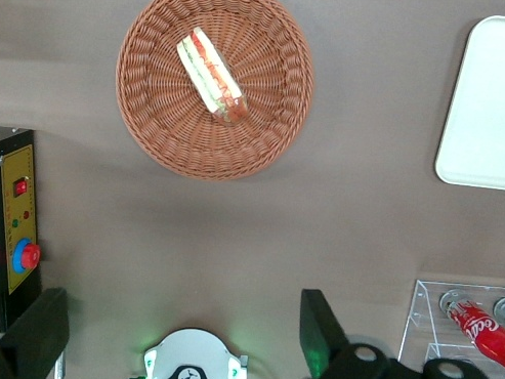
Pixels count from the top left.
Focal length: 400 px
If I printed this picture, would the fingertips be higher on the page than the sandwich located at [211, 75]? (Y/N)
N
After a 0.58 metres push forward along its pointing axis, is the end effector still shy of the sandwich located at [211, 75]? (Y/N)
N
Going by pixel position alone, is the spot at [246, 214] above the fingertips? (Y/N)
Y
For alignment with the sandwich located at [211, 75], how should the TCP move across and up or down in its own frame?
right by 0.007 metres, up by 0.114 metres
